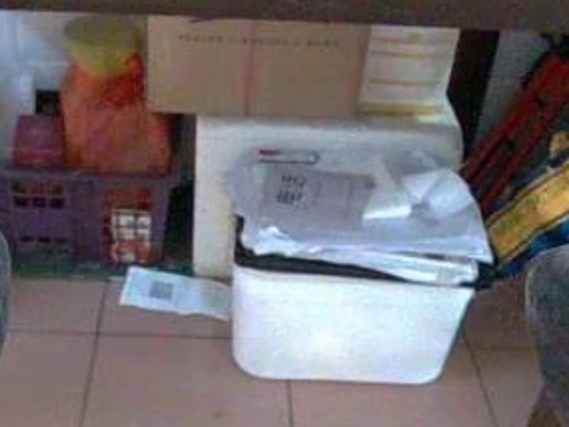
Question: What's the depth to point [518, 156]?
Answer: About 4.5 feet from the camera.

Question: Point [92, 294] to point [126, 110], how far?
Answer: Roughly 1.0 feet.

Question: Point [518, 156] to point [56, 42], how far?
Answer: Just about 2.6 feet.

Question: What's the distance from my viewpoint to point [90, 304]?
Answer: Point [90, 304] sits about 4.1 feet away.

